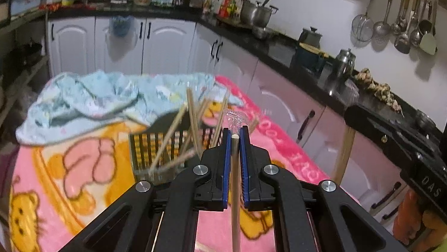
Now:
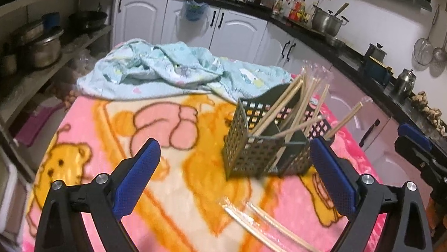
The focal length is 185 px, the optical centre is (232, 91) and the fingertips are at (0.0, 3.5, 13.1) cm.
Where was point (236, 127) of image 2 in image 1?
[134, 161]
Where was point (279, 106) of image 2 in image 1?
[168, 133]
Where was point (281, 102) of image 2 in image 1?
[172, 128]
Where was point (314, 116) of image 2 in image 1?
[217, 131]
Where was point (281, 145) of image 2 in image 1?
[173, 175]
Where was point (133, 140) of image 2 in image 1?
[65, 181]
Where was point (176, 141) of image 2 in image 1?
[98, 176]
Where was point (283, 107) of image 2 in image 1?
[175, 132]
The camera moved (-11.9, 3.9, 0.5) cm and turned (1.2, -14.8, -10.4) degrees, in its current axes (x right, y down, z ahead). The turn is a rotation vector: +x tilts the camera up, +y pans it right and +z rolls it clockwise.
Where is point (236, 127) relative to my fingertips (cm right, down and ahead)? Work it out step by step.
Match in image 1: (134, 161)
Lens distortion: too large to triangulate
Depth ≈ 28.5 cm
Right of the camera = (x - centre x) · depth / focal length = (236 - 232) · 28.5 / 185 = 0.6 cm
Down from the camera = (y - centre y) · depth / focal length = (127 - 91) · 28.5 / 185 = 5.5 cm
Offset = (right, down, depth) - fingertips = (0.6, 5.5, 28.5) - (0.0, 3.5, 13.1) = (0.6, 2.0, 15.4) cm
Would closing now pinch that exact spot? no
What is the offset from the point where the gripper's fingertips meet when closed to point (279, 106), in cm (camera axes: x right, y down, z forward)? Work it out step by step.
Match in image 1: (168, 133)
Lens distortion: too large to triangulate
Depth ≈ 29.8 cm
Right of the camera ≈ 7.7 cm
Down from the camera ≈ 2.6 cm
Offset = (right, down, depth) - fingertips = (7.7, 2.6, 29.8) - (0.0, 3.5, 13.1) = (7.7, -0.9, 16.7) cm
Would closing now pinch that exact spot? no
